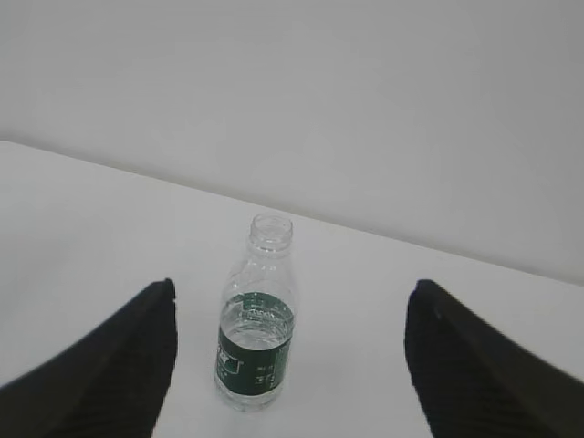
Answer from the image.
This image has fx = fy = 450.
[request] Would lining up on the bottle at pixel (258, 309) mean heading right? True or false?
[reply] False.
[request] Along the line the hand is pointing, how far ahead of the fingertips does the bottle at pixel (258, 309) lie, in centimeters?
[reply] 16.3cm.
